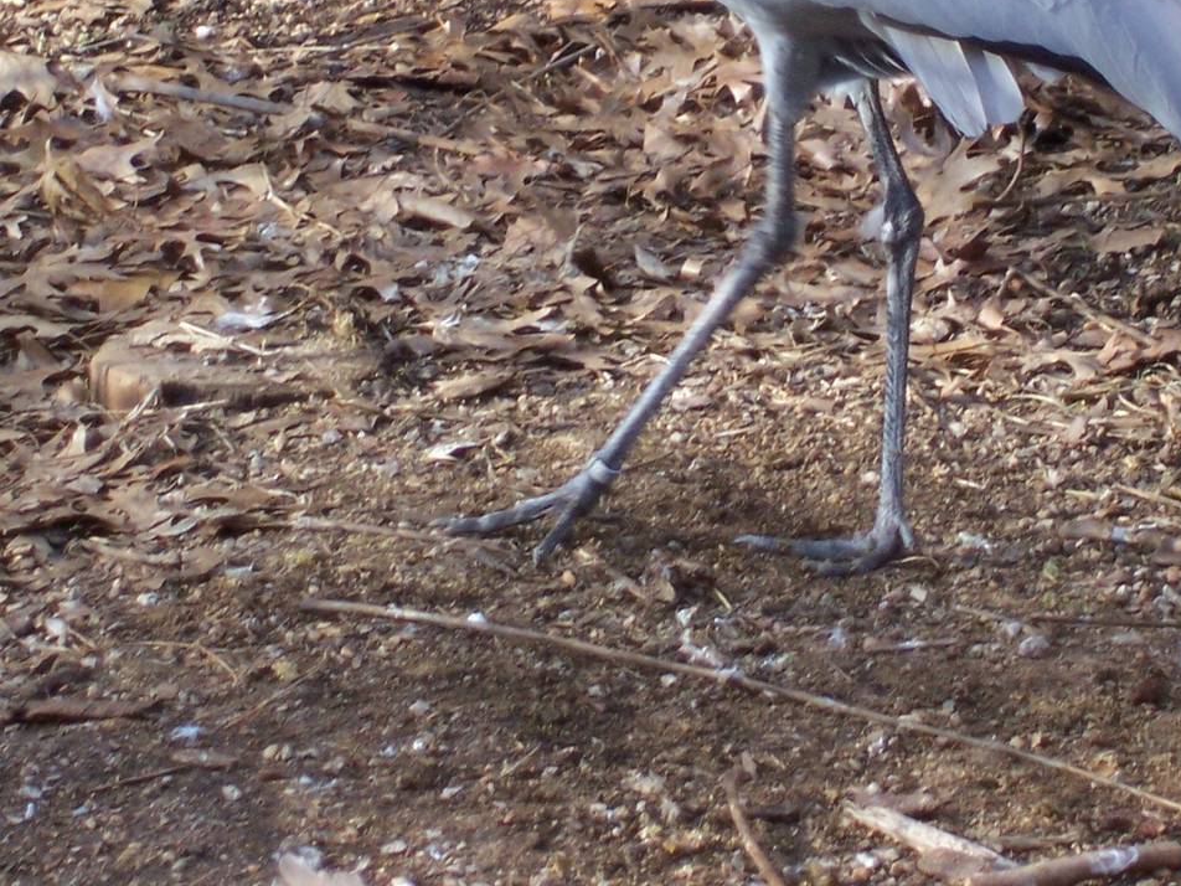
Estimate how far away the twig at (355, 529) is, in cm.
609.4
